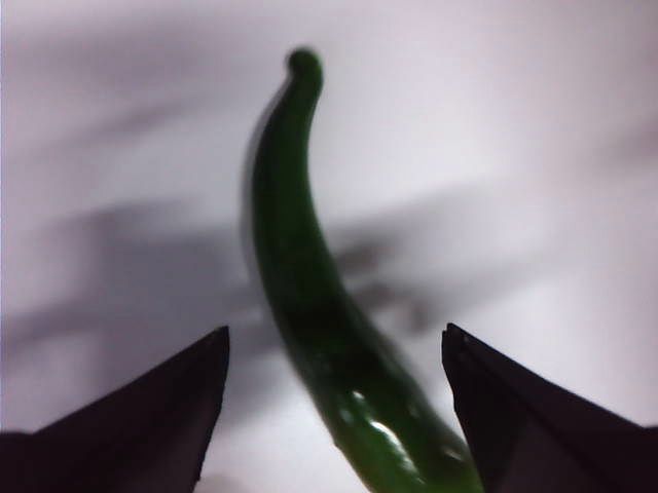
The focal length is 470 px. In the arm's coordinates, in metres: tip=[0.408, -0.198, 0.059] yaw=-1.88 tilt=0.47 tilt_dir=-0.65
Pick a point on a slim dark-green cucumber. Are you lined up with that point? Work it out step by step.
Slim dark-green cucumber: at (320, 298)
Going straight down, the gripper lands at: (329, 337)
Offset right in the image ~ -0.003 m
Offset up in the image ~ 0.012 m
Image right, in the arm's axes = (cos(yaw), sin(yaw)) = (cos(-1.88), sin(-1.88)) = (-0.304, -0.953)
Image up, in the arm's axes = (-sin(yaw), cos(yaw)) = (0.953, -0.304)
Move = offset right * image right + offset up * image up = -0.003 * (-0.304, -0.953) + 0.012 * (0.953, -0.304) = (0.012, -0.001) m
New position = tip + move = (0.408, -0.198) + (0.012, -0.001) = (0.420, -0.199) m
Distance to move = sqrt(0.012**2 + (-0.001)**2) = 0.012 m
Lined up (within 0.02 m)? 0.012 < 0.02, so yes
